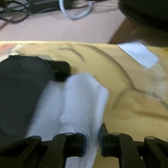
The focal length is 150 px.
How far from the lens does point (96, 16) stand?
1.080ft

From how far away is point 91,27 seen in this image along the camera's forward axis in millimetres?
302

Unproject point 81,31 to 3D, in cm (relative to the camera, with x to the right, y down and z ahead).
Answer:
(-0.5, -10.3, 29.5)

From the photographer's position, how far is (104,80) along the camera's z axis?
209 millimetres

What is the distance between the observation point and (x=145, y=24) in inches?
7.76

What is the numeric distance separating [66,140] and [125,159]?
0.038m

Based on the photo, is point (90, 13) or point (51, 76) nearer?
point (51, 76)

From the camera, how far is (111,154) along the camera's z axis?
88mm

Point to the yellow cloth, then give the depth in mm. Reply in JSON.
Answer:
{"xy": [143, 95], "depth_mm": 188}

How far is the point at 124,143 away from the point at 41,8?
0.383 meters

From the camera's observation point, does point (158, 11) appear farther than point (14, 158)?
Yes

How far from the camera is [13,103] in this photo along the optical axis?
165mm

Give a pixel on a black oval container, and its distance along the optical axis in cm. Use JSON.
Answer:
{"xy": [11, 95], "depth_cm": 17.0}

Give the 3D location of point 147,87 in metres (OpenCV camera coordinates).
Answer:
(0.084, 0.004, 0.195)

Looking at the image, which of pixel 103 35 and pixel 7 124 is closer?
pixel 7 124

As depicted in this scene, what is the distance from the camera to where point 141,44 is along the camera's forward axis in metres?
0.242

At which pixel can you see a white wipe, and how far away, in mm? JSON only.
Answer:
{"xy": [78, 100], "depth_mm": 139}

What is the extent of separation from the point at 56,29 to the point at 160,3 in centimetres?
21.5

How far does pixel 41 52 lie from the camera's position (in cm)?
25.8
